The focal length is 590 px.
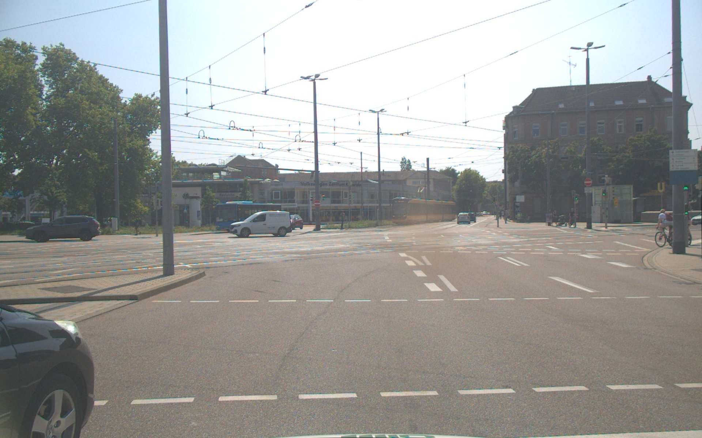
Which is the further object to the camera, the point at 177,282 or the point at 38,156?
the point at 38,156

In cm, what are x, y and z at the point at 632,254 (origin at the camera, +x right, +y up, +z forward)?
(1042, -140, 2233)

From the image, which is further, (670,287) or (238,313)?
(670,287)

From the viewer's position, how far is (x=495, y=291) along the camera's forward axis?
12.3 meters

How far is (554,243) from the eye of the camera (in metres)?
28.3

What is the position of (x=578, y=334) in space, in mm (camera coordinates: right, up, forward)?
(2941, -1501, 7832)

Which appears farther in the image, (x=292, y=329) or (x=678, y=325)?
(x=678, y=325)

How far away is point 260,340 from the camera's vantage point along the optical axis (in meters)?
7.37

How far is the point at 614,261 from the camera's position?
19.5 meters

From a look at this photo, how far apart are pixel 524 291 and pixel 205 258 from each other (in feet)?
40.7

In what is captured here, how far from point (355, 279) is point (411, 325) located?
20.4 ft

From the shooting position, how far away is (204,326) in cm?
821

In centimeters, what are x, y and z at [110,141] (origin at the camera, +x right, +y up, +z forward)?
(-2758, 787, 6604)

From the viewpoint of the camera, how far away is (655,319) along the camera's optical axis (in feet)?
29.4

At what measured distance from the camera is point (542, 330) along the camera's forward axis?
805 centimetres

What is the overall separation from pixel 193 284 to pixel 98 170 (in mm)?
61779

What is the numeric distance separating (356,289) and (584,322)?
5.11 m

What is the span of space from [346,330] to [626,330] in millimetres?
3812

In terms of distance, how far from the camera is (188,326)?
819cm

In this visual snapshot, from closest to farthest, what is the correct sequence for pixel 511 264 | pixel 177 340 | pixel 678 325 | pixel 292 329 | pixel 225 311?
pixel 177 340 < pixel 292 329 < pixel 678 325 < pixel 225 311 < pixel 511 264

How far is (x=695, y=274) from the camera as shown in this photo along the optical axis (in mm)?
15693

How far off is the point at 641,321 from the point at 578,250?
1563cm

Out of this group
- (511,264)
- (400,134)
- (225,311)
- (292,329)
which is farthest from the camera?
(400,134)
